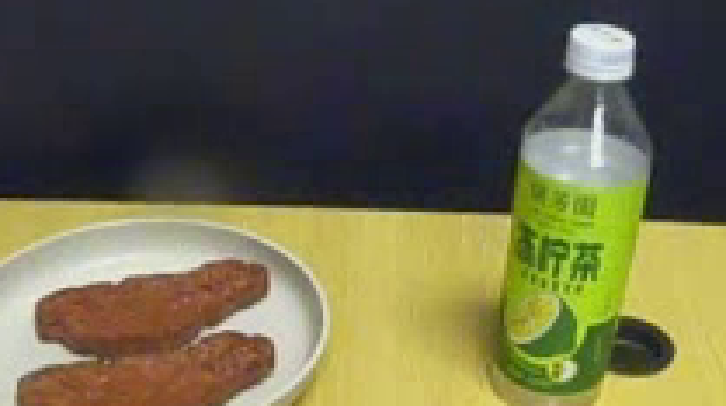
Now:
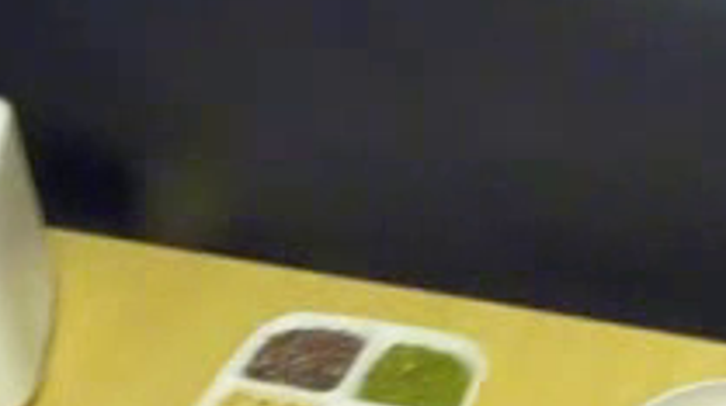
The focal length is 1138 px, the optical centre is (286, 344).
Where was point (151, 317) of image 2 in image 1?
out of view
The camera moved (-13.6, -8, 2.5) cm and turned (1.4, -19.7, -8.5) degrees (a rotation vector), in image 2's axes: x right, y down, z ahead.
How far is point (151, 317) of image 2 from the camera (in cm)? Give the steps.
Match in image 1: out of view, so can't triangulate
Depth ≈ 78.7 cm
